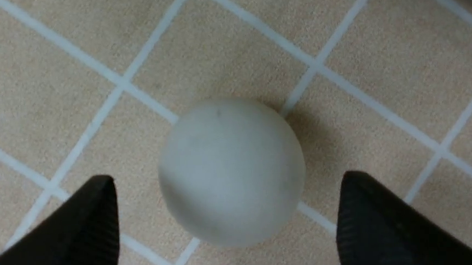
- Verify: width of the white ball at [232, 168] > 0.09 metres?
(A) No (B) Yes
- (A) No
